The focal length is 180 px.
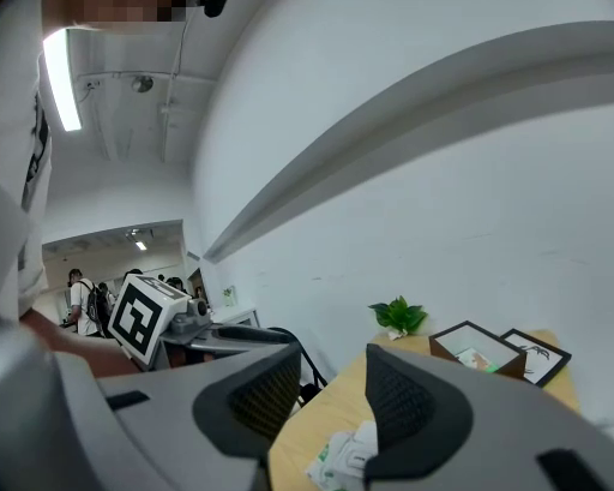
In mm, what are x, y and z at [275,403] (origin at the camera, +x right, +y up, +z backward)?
(-17, -72, -66)

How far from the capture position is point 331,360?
93.9 centimetres

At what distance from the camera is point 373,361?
0.291 feet

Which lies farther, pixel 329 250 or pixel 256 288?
pixel 256 288

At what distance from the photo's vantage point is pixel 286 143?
0.71m

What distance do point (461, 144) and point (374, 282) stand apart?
559 millimetres

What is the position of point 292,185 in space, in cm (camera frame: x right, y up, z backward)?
(-8.1, 31.3, -93.2)

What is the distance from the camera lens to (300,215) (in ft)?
3.12

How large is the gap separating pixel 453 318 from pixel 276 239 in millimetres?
1019

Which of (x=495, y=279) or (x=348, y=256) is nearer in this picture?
(x=495, y=279)

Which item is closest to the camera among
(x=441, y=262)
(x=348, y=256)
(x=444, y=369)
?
(x=444, y=369)

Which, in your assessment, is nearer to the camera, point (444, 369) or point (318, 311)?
point (444, 369)

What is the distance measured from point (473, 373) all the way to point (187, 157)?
12.154ft

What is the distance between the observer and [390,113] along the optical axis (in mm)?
472

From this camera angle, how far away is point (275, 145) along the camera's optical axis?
772 mm

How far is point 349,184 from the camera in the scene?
695mm

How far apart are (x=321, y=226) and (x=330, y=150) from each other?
334 mm

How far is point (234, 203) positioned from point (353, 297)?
981 millimetres

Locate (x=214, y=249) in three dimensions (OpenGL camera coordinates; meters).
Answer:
(-1.143, -0.035, -2.139)

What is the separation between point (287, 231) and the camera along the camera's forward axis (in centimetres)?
106.4

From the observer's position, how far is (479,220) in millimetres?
373

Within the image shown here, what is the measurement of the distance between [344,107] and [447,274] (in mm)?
607

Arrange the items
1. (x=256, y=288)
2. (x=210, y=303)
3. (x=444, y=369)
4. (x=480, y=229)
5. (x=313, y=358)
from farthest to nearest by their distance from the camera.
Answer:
(x=210, y=303) > (x=256, y=288) > (x=313, y=358) > (x=480, y=229) > (x=444, y=369)
